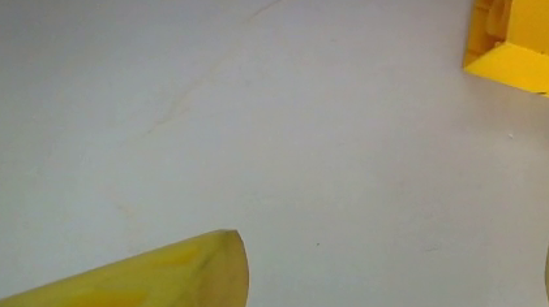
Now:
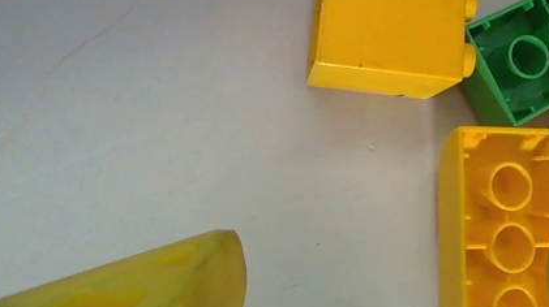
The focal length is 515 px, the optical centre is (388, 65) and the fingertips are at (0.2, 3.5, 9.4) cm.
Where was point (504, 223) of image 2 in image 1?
out of view
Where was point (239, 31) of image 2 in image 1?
[408, 13]
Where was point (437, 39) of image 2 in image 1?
out of view
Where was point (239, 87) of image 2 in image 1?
[404, 62]
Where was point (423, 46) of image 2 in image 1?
out of view
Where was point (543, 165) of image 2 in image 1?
out of view
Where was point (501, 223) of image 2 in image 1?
out of view
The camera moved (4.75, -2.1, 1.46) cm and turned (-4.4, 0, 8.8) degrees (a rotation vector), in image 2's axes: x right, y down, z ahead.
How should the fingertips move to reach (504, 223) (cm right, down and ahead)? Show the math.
Same point in image 1: out of view, so can't triangulate
Estimated depth ≈ 13.8 cm
Right of the camera = (x - centre x) * depth / focal length = (504 - 388) * 13.8 / 515 = 3.1 cm
Down from the camera = (y - centre y) * depth / focal length = (223 - 65) * 13.8 / 515 = 4.2 cm
Offset = (right, down, depth) - fingertips = (3.1, 4.2, 13.8) - (0.2, 3.5, 9.4) = (2.9, 0.7, 4.4) cm
Would the fingertips close on that exact spot? no
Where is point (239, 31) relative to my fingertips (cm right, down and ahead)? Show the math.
Same point in image 1: (408, 13)
Lens distortion: small
Corrected for the turn = (408, 13) rotated by (4.4, 0, -8.8) degrees = (397, -30)
Shift in x = 397 - 239 = 158 px
Pixels from centre = 397 - 388 = 9 px
Depth = (focal length * move right - pixels from centre * move ahead) / shift = (515 * 4.75 - 9 * 1.46) / 158 = (2446.25 - 13.14) / 158 = 2433.11 / 158 = 15.4 cm
Right of the camera = (x - centre x) * depth / focal length = (239 - 388) * 15.4 / 515 = -4.5 cm
Down from the camera = (y - centre y) * depth / focal length = (31 - 65) * 15.4 / 515 = -1.0 cm
Offset = (right, down, depth) - fingertips = (-4.5, -1.0, 15.4) - (0.2, 3.5, 9.4) = (-4.7, -4.5, 6.0) cm
Would the fingertips close on that exact spot? no
